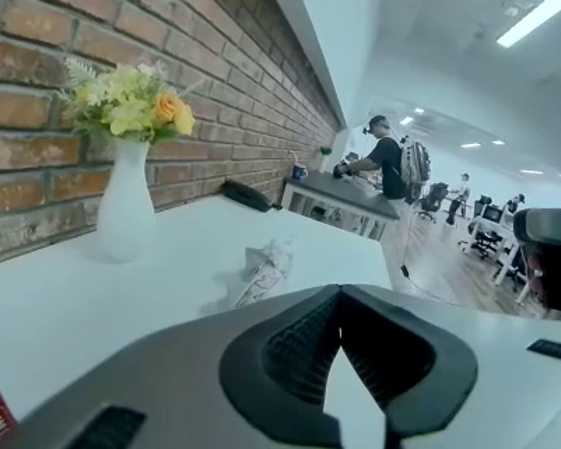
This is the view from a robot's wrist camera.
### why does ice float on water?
ice is less dense than liquid water because water expands when it freezes.

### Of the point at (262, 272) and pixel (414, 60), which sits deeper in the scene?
Pixel (414, 60)

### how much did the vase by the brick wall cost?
can't tell from the photo

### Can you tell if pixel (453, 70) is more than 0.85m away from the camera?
Yes

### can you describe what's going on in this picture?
a dark gripper hovers over a white table with a vase of flowers and a crumpled item by a brick wall, while people work in a bright room behind.

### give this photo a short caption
robot gripper over a white table

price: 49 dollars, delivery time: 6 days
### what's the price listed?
49 dollars

